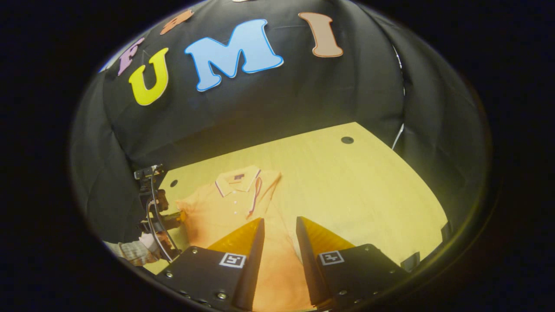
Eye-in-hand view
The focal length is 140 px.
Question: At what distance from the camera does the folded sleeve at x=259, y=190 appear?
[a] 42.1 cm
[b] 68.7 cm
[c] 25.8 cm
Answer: a

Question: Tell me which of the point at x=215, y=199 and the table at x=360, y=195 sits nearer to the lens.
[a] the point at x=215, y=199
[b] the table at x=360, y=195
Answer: b

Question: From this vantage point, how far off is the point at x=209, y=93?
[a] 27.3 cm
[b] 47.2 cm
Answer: b

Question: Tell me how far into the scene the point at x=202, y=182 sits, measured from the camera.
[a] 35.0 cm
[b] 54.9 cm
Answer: b

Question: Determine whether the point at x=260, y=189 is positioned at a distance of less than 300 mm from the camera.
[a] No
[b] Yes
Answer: a

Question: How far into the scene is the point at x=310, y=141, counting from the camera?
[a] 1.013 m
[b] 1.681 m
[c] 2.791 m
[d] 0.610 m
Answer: d

